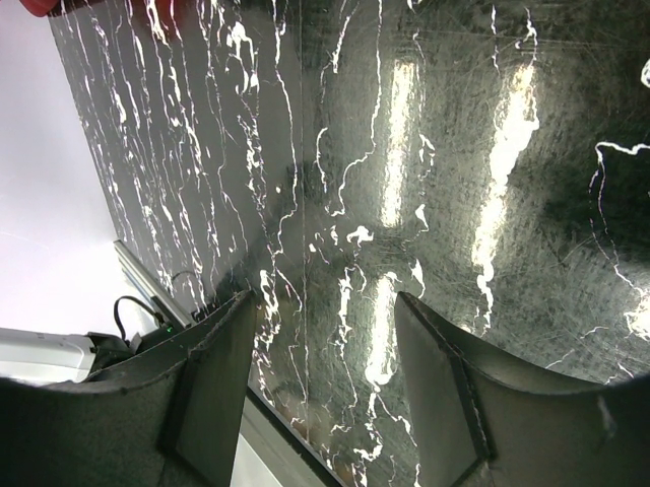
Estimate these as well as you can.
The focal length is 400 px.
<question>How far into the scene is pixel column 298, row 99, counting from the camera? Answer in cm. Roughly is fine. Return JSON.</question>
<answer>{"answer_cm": 24}</answer>
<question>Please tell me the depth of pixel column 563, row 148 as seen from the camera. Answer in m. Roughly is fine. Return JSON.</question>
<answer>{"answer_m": 0.14}</answer>
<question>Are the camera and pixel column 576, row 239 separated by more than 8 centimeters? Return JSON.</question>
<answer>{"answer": true}</answer>
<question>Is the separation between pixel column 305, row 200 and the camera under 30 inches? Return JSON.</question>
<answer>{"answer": true}</answer>
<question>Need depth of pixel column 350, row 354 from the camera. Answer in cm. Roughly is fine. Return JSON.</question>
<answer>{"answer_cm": 29}</answer>
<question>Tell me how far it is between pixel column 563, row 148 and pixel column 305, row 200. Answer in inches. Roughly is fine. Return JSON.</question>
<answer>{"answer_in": 6}</answer>
